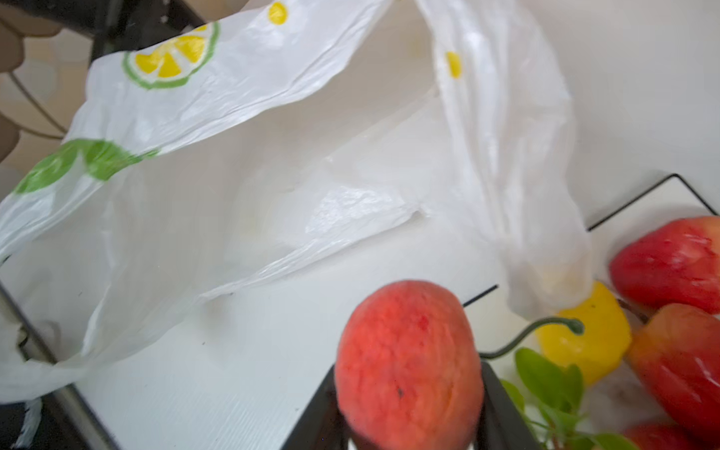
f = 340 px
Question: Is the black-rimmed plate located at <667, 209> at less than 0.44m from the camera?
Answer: yep

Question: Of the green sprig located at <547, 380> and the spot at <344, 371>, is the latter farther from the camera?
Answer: nope

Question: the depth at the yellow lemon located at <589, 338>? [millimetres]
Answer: 174mm.

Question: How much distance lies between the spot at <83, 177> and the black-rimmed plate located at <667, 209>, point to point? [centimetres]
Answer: About 37.4cm apart.

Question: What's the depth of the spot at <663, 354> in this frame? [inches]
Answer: The spot at <663, 354> sits about 6.4in away.

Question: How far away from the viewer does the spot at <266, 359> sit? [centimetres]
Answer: About 31.3cm.

